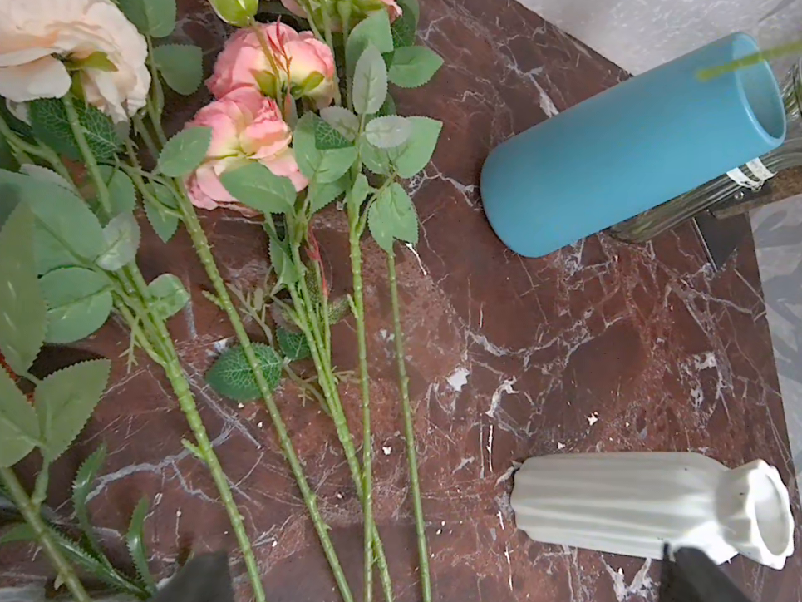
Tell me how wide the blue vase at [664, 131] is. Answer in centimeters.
Approximately 8.3 centimeters

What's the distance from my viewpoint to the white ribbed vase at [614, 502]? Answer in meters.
Approximately 0.357 meters

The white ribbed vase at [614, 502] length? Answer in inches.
Approximately 7.1 inches

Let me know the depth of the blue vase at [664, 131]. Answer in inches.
Approximately 14.0 inches

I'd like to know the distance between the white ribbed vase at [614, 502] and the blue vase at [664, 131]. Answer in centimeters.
Approximately 22.4 centimeters

